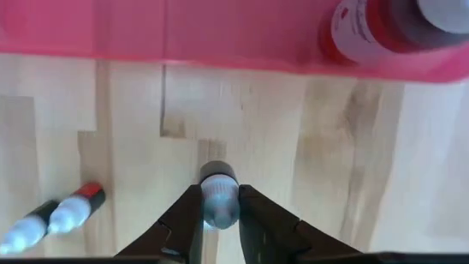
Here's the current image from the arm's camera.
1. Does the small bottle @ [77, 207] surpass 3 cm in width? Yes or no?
no
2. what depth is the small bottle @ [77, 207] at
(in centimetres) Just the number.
16.4
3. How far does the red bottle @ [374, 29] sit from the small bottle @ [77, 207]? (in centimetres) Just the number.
16.8
